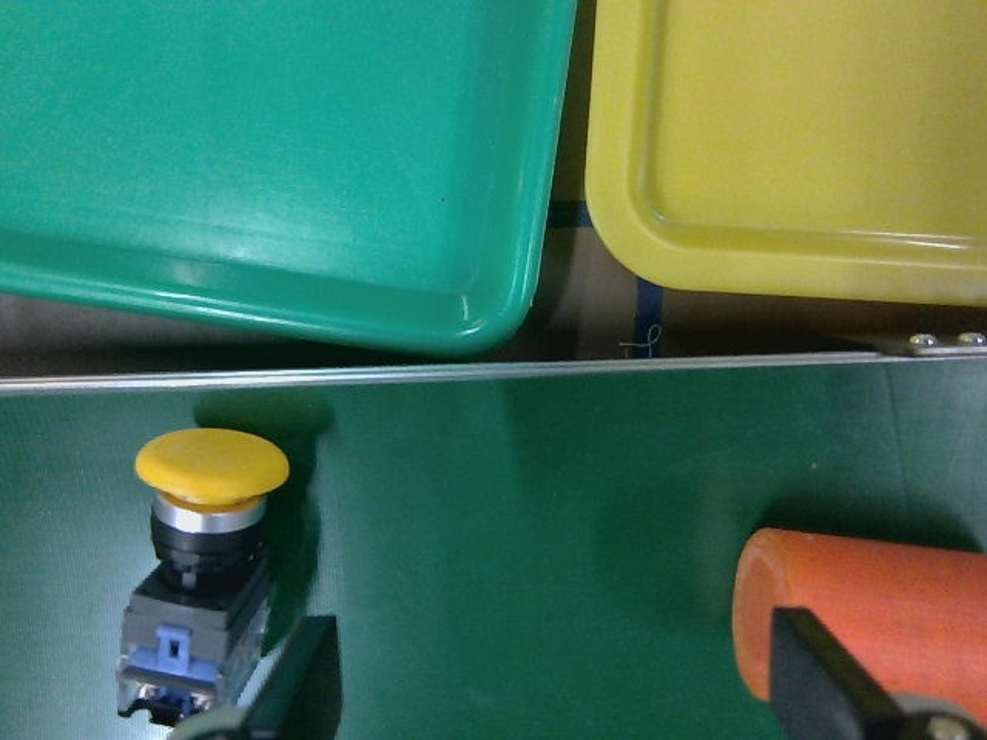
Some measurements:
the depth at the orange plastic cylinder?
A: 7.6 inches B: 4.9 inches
A
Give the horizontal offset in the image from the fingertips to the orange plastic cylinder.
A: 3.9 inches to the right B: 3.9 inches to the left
A
